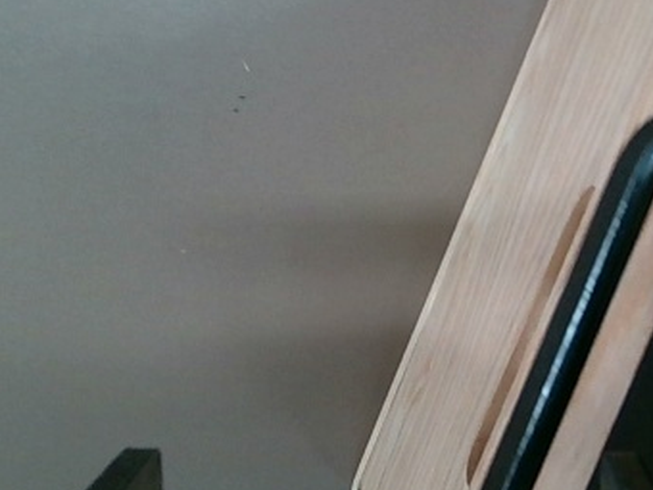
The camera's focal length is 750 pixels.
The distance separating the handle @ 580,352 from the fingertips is 0.048 meters.
